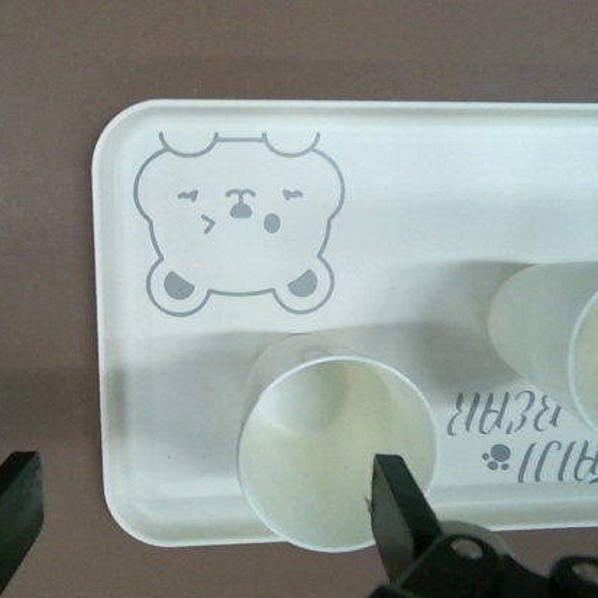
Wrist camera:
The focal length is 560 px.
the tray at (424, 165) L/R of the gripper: right
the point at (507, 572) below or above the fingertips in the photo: below
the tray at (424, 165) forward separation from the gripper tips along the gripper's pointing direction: 13 centimeters
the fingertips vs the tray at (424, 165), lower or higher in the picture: lower
